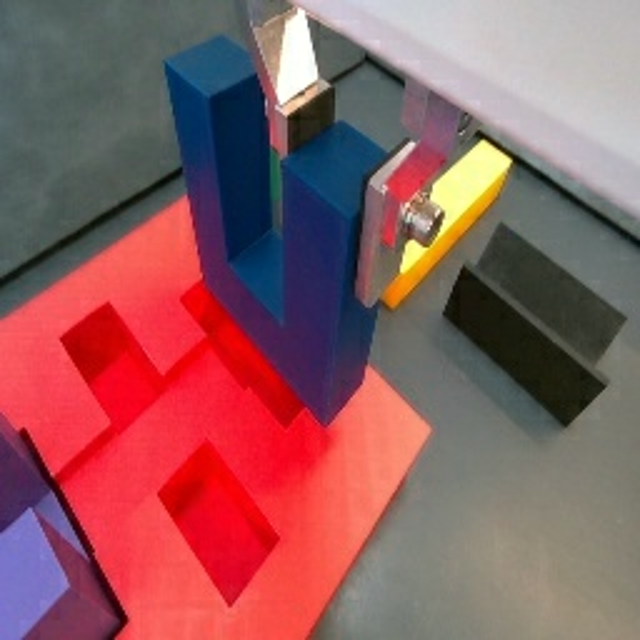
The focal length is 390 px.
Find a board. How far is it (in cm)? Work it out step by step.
Position in the image: (338, 488)
Edges: (26, 305), (337, 587)
Apparent span = sqrt((337 - 26)^2 + (587 - 305)^2) = 420 px
Physical span: about 23.3 cm
Distance = focal length * physical span / apparent span = 390 * 23.3 / 420 = 21.6 cm
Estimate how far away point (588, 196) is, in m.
0.444
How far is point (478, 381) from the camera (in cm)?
32.4
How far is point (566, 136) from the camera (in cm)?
6.1
